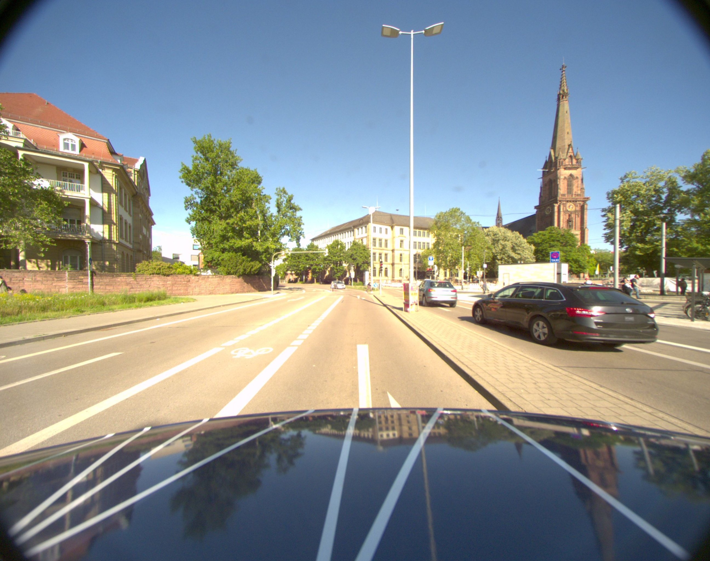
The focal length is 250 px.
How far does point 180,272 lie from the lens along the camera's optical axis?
82.0 feet

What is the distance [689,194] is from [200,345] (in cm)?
6961

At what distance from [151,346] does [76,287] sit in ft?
68.2

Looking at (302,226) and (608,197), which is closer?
(302,226)

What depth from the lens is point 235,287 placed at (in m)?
30.8

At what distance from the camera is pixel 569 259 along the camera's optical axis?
75.6 metres

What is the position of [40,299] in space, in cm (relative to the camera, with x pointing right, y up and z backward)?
(-1508, -78, -1191)

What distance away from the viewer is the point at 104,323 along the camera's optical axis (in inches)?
402

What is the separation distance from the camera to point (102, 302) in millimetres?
13742

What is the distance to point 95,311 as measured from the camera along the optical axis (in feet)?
39.4

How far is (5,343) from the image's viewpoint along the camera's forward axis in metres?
7.11

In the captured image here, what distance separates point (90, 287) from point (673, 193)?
250 feet

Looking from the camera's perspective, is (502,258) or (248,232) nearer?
(248,232)

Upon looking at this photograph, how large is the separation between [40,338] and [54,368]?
13.2 feet

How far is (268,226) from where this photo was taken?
1457 inches

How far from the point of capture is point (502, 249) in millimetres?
65072

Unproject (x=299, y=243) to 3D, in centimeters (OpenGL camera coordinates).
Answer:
(-816, 572, -3595)

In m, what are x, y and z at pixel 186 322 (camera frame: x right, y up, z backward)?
(-7.65, -1.75, -11.21)

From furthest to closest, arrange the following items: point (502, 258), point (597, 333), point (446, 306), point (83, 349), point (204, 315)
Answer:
point (502, 258), point (446, 306), point (204, 315), point (83, 349), point (597, 333)

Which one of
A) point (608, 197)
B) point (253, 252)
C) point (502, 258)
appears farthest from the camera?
point (502, 258)

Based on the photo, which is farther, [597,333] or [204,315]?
[204,315]

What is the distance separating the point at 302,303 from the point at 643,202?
55982 millimetres

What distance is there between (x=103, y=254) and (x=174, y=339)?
32.8 m
